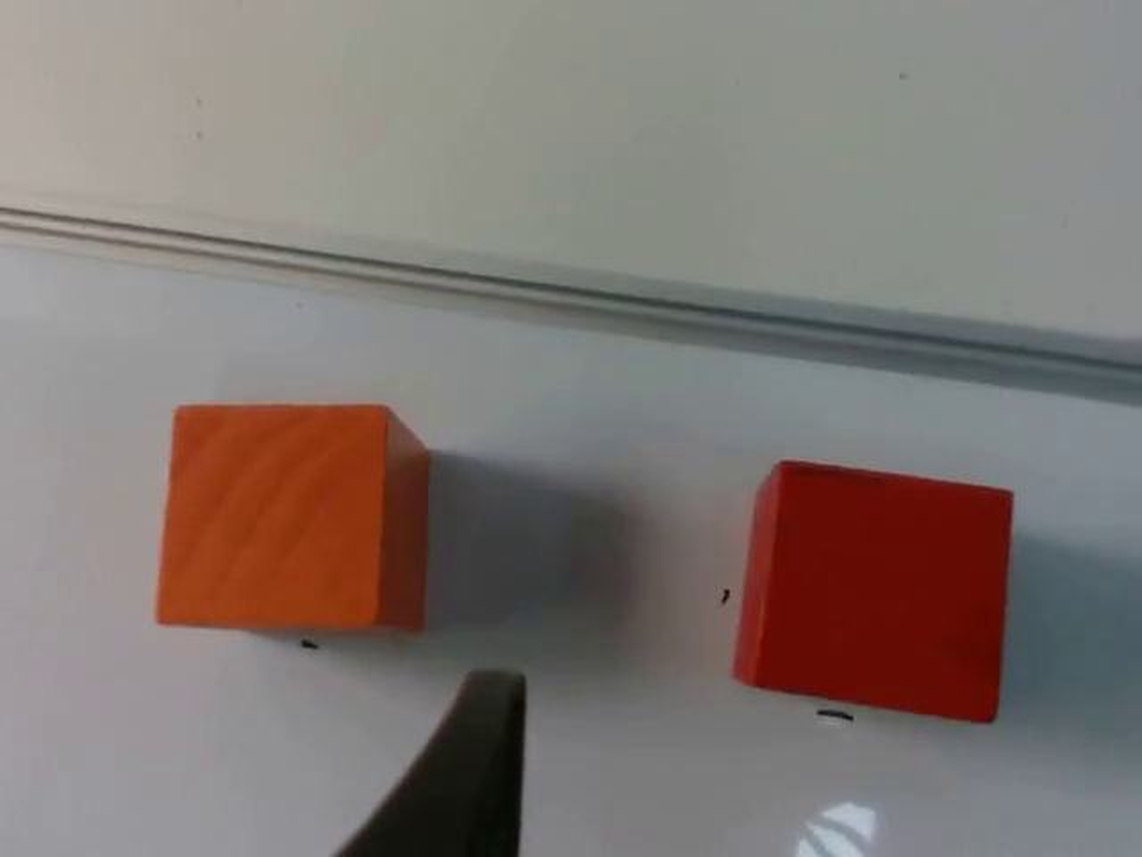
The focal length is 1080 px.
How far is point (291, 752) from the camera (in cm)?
28.6
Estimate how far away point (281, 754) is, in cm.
28.6
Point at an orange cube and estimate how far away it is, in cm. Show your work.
Position in the image: (295, 518)
Endpoints: (164, 514), (426, 518)
Size in pixels = sqrt((426 - 164)**2 + (518 - 514)**2) = 262 px
Real size ~ 6.5 cm
Distance from the camera = focal length * real size / size in pixels = 1080 * 6.5 / 262 = 26.8 cm
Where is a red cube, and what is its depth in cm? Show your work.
Position in the image: (875, 591)
Endpoints: (862, 705), (894, 473)
Size in pixels = sqrt((894 - 862)**2 + (705 - 473)**2) = 234 px
Real size ~ 5.0 cm
Distance from the camera = focal length * real size / size in pixels = 1080 * 5.0 / 234 = 23.1 cm
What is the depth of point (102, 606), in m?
0.299
